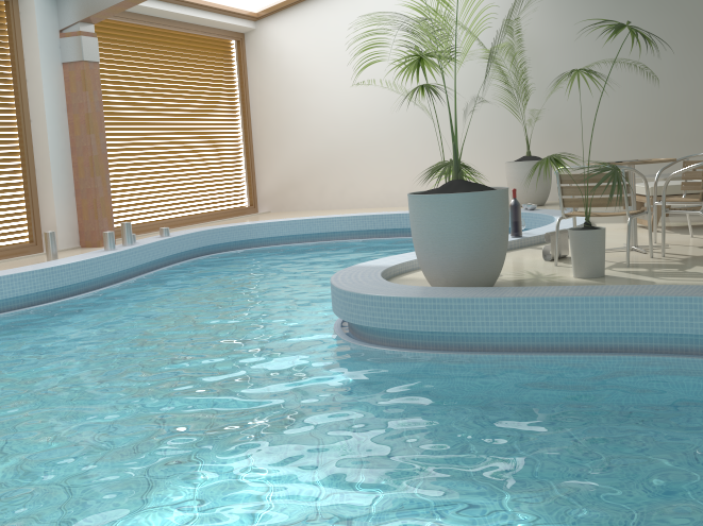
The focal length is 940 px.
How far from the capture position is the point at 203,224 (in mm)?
13976

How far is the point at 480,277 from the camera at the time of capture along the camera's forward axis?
19.5ft

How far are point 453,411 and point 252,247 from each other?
8.56m

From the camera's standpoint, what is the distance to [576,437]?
3.79 m

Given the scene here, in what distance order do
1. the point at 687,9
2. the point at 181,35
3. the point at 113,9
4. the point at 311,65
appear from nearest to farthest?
the point at 113,9, the point at 687,9, the point at 181,35, the point at 311,65

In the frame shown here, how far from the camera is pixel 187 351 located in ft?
19.9

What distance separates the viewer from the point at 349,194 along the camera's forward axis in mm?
15374

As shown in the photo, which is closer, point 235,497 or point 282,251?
point 235,497

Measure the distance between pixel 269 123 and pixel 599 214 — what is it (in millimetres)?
9520

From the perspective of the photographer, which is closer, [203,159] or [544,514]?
[544,514]

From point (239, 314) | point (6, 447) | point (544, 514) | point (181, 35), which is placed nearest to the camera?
point (544, 514)

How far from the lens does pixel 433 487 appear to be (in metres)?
3.36

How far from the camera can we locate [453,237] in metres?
5.85

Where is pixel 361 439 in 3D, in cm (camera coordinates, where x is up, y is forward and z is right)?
(-74, 397, 4)

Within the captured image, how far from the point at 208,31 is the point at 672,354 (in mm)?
11183

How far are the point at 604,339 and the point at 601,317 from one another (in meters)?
0.18

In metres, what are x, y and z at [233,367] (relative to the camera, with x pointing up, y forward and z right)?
(-0.60, 5.52, -0.68)

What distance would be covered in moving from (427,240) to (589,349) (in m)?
1.27

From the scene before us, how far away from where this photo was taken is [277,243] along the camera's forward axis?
12747 mm

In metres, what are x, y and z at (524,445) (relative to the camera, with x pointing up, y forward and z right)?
(-0.72, 3.73, 0.69)

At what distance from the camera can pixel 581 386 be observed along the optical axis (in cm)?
455

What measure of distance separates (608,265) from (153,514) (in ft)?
14.5

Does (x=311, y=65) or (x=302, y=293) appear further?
(x=311, y=65)
